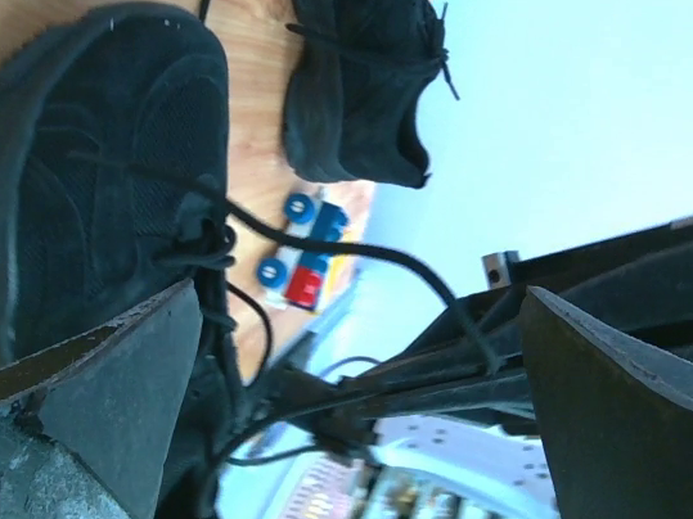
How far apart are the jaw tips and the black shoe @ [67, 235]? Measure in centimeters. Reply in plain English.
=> The gap between the jaw tips and the black shoe @ [67, 235] is about 11.7cm.
